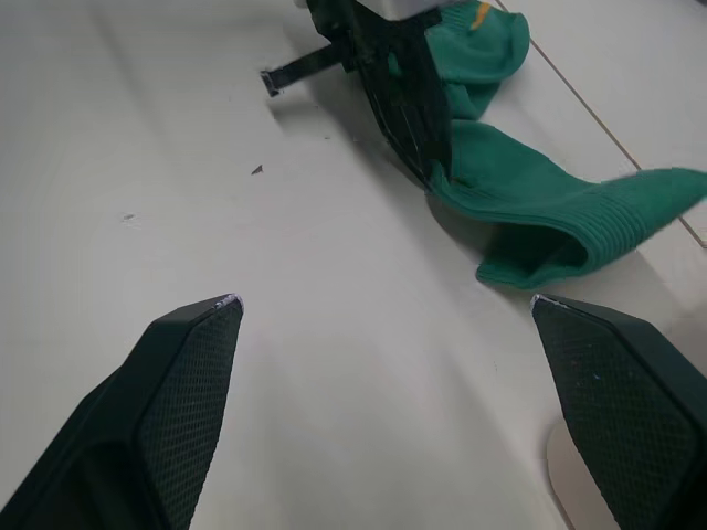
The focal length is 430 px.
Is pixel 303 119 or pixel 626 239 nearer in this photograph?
pixel 626 239

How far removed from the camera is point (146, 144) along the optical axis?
0.651 feet

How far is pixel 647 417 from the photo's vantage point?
0.210 feet

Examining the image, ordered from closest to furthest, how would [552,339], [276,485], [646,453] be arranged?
[646,453] < [552,339] < [276,485]

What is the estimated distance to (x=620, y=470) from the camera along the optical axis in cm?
7.1

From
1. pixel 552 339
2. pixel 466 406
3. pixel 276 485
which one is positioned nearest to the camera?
pixel 552 339

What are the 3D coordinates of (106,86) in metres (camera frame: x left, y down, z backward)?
(0.118, -0.085, -0.204)

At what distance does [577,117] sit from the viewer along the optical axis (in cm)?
29.9

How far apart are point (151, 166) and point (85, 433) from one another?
16.4 cm

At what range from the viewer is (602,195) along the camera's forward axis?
0.186m

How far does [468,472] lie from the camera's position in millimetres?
176

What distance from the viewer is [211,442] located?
0.270ft

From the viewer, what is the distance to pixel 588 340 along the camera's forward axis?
79mm

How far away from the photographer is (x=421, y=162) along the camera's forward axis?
217 mm

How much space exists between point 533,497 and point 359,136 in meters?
0.190

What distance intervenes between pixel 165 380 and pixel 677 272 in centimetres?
29.9

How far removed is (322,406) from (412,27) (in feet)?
0.521

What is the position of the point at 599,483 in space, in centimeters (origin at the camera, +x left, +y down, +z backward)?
(-4.5, 4.0, -7.7)

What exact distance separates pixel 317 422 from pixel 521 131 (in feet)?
0.736

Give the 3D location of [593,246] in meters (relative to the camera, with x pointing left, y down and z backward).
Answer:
(-0.097, -0.007, -0.172)

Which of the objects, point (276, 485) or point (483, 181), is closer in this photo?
point (276, 485)

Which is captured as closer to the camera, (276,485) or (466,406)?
(276,485)

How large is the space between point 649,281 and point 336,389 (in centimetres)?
20.1
